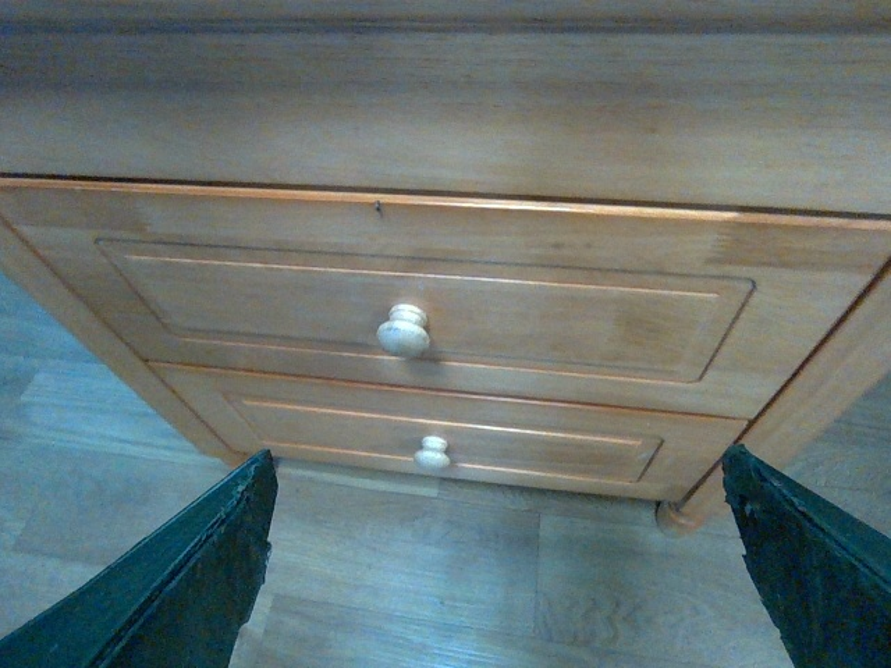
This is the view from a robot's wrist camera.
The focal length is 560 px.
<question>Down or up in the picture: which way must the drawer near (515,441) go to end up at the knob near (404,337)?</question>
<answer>up</answer>
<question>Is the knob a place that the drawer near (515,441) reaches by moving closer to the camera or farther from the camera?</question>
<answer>closer</answer>
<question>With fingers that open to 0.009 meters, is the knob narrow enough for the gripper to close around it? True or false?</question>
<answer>false</answer>
